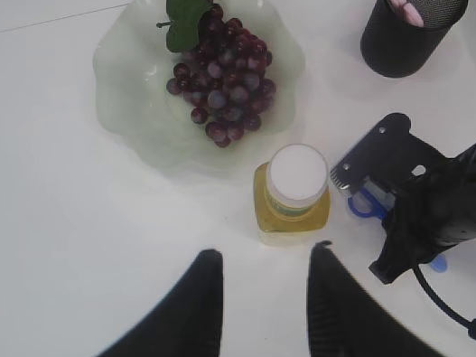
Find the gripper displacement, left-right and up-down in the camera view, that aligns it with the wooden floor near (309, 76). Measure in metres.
Not visible.

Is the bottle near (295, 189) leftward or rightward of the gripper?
Right.

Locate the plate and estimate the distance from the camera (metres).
(123, 98), 0.478m

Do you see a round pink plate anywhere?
No.

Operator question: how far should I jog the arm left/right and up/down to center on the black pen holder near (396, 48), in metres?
Right: 0.140m, up: 0.019m.

